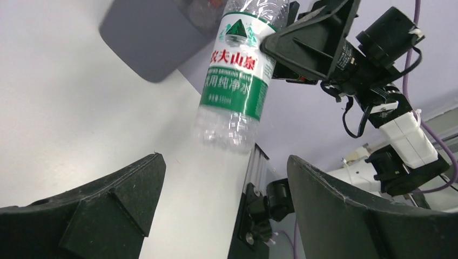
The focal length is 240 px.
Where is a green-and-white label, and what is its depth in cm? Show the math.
Pixel: (241, 69)
Edge pixels: (229, 109), (254, 17)
Apparent size = √((254 - 229)² + (109 - 17)²) = 95 px
Actual size ≈ 8.9 cm
Depth = focal length × actual size / apparent size = 240 × 8.9 / 95 = 22.5 cm
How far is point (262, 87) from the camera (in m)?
0.224
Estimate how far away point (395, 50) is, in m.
0.285
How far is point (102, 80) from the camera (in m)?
0.496
